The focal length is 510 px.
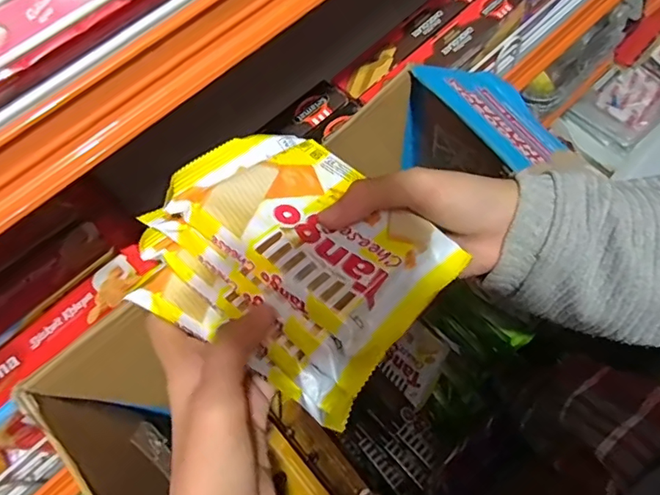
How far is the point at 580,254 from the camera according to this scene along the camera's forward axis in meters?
0.273

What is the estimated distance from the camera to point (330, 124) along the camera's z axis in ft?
1.560

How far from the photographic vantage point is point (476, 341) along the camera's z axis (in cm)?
50.8

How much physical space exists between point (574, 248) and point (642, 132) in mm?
947

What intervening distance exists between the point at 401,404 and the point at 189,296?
0.372 meters

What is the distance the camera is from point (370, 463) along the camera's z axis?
54.0 cm

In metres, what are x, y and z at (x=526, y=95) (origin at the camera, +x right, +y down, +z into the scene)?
(0.272, -0.210, 0.689)

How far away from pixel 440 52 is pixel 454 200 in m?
0.292

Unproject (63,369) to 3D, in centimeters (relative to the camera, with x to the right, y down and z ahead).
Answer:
(-17.0, 7.8, 34.3)

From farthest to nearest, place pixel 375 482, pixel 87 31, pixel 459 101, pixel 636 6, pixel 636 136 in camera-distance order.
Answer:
pixel 636 136, pixel 636 6, pixel 375 482, pixel 459 101, pixel 87 31

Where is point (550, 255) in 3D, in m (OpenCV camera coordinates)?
(0.121, 0.004, 0.271)

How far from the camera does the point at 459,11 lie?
51.8 cm

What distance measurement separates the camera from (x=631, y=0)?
0.742 meters

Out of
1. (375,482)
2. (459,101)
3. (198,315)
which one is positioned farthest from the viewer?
(375,482)

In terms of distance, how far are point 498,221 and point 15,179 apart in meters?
0.258

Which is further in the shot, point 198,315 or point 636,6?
point 636,6

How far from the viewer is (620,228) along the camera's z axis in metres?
0.266

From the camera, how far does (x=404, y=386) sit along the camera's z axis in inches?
22.93

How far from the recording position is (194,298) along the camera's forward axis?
0.270 meters

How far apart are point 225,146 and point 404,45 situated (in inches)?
11.65

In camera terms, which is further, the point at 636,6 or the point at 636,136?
the point at 636,136

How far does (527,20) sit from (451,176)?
0.403 metres
